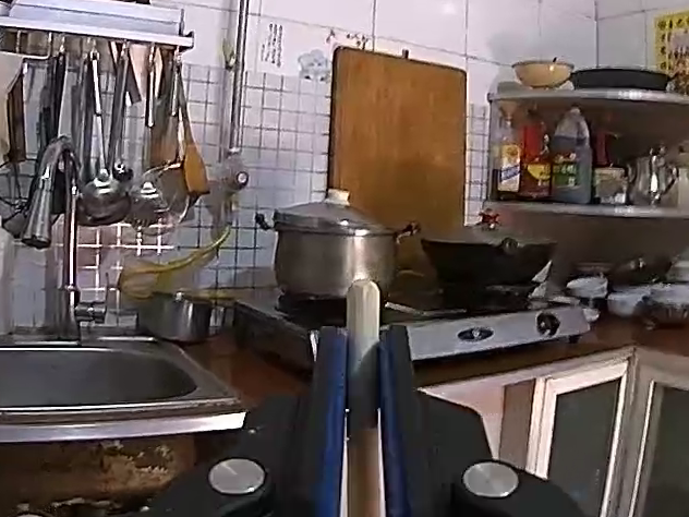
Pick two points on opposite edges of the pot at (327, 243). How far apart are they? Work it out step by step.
True span ≈ 24.3 cm
Opposite edges: (274, 268), (393, 227)
Span in pixels = √((393 − 274)² + (268 − 227)²) = 126 px
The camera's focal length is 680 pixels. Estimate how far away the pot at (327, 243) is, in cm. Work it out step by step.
Distance = focal length × true span / span in pixels = 680 × 24.3 / 126 = 131.1 cm
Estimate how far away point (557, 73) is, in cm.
186.6
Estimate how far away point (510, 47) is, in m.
2.052
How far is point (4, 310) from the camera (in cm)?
121.5
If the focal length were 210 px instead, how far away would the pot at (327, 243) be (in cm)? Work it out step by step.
Distance = focal length × true span / span in pixels = 210 × 24.3 / 126 = 40.5 cm
